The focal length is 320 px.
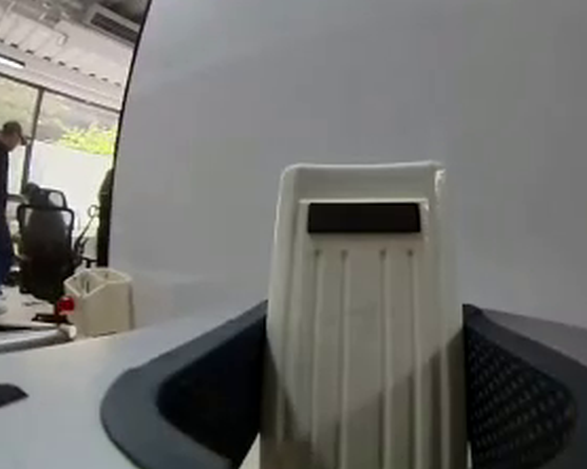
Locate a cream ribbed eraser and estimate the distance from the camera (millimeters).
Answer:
[362,345], 84 millimeters

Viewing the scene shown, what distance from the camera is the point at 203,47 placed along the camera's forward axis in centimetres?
53.1

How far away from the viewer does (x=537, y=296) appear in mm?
271

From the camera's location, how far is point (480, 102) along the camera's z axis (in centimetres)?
27.9

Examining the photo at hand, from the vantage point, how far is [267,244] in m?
0.454

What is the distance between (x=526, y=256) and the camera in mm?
273

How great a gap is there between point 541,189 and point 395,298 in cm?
28.2

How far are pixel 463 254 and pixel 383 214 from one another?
0.272m

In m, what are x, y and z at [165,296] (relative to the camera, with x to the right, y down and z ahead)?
(-0.232, 0.118, 0.602)

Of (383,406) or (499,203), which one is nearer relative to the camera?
(383,406)

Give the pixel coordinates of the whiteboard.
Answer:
(531, 83)

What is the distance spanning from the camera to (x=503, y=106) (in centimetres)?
26.6

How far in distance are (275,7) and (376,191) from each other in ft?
1.611

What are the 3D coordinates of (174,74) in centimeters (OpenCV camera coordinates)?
(-25.2, -30.2, 58.4)

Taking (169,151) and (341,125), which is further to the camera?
(169,151)

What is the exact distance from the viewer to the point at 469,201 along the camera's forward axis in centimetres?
30.0

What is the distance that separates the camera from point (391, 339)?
8.3 centimetres

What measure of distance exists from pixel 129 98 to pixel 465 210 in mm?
744

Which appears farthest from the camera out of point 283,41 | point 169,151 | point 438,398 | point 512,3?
point 169,151
